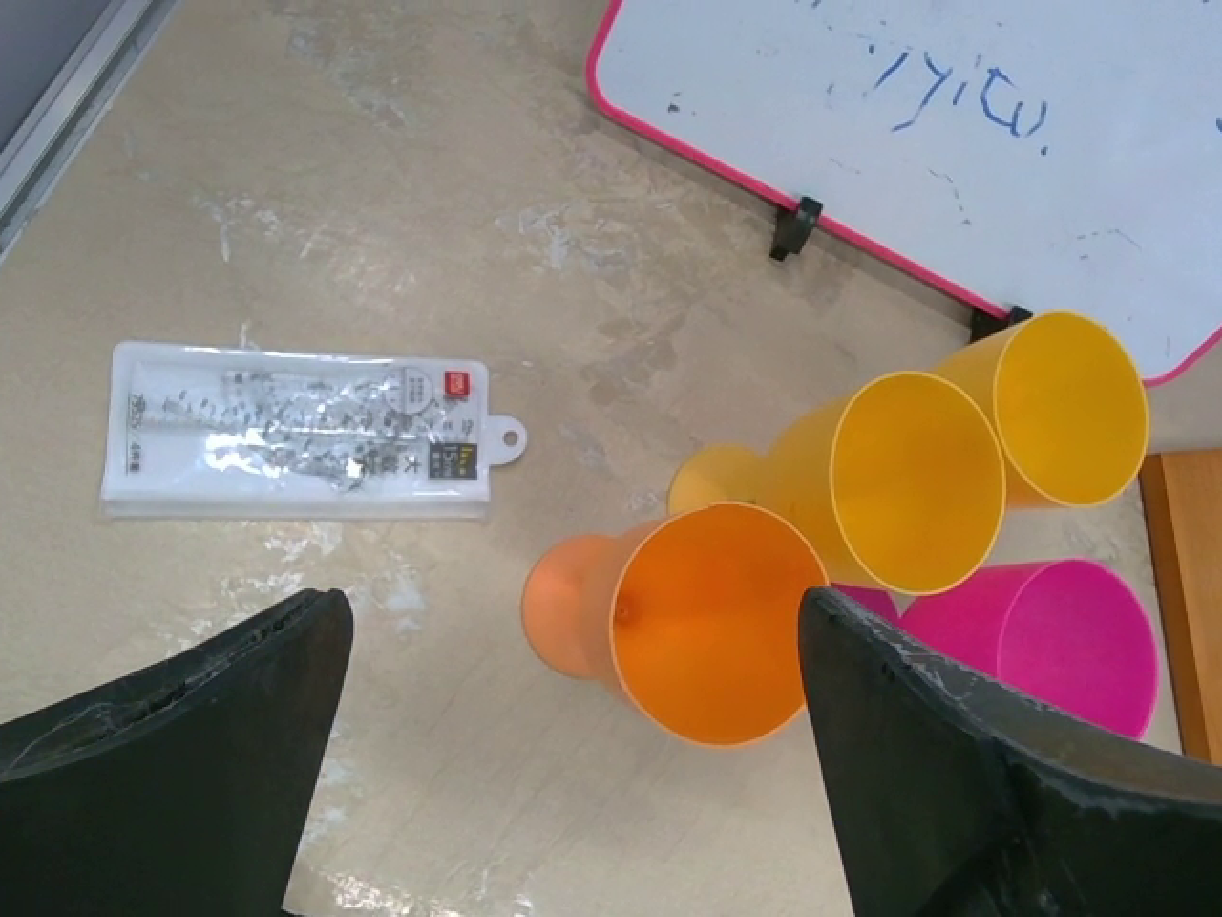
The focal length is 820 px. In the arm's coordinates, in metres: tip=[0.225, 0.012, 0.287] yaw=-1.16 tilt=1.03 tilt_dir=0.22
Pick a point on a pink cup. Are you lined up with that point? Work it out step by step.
Pink cup: pixel (1043, 621)
Going straight down, the gripper lands at: (423, 604)
Error right in the image ≈ 0.266 m
Error up in the image ≈ -0.006 m
Image right, in the arm's axes = (cos(yaw), sin(yaw)) = (cos(-1.16), sin(-1.16)) = (0.399, -0.917)
Image up, in the arm's axes = (-sin(yaw), cos(yaw)) = (0.917, 0.399)
Move = error right × image right + error up × image up = 0.266 × (0.399, -0.917) + (-0.006) × (0.917, 0.399) = (0.101, -0.246) m
New position = tip + move = (0.225, 0.012) + (0.101, -0.246) = (0.326, -0.234) m
Distance to move = √(0.101² + (-0.246)²) = 0.266 m
Lined up (within 0.02 m)? 0.266 ≥ 0.02, so no
